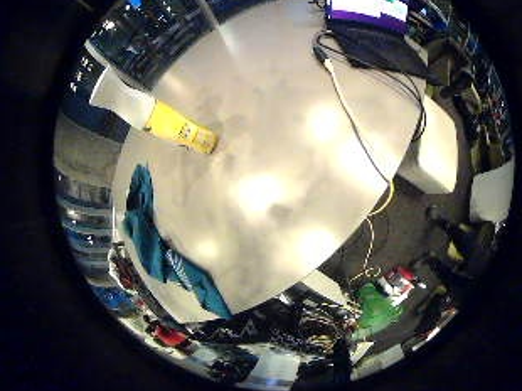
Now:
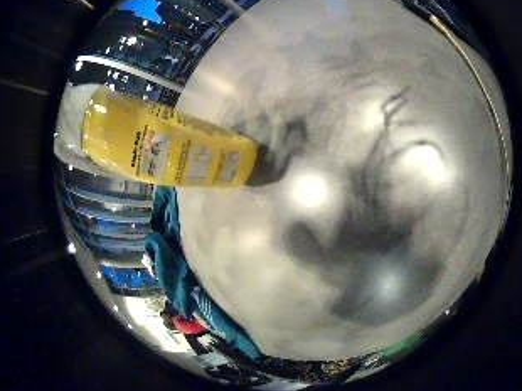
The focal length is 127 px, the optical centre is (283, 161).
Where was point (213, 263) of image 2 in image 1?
[185, 212]
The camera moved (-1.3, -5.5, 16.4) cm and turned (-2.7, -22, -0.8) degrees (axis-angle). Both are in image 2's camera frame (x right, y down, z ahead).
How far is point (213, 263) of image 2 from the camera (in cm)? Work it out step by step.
Same point in image 1: (185, 212)
Lens distortion: too large to triangulate
Depth by eye ≈ 14.5 cm
